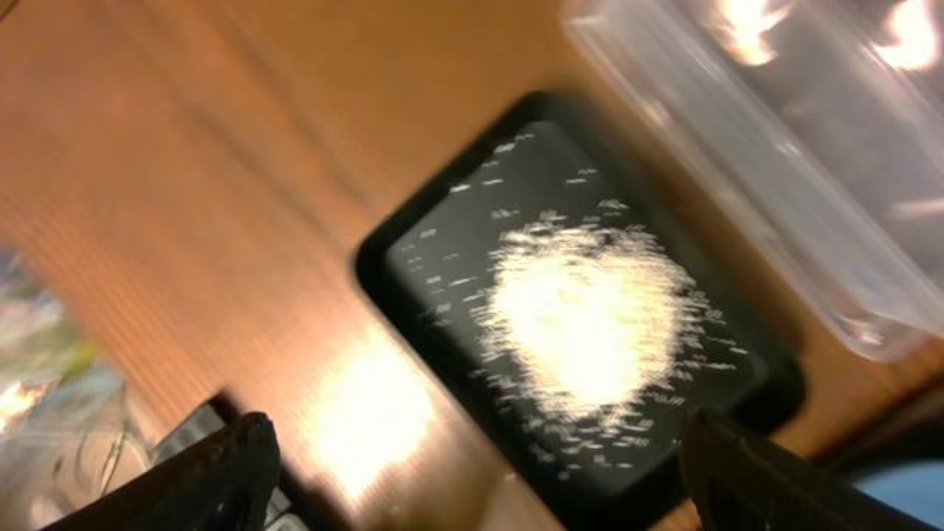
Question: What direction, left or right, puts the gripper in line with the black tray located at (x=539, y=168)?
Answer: Right, I think.

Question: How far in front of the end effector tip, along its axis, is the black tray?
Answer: That'd be 10.8 inches.

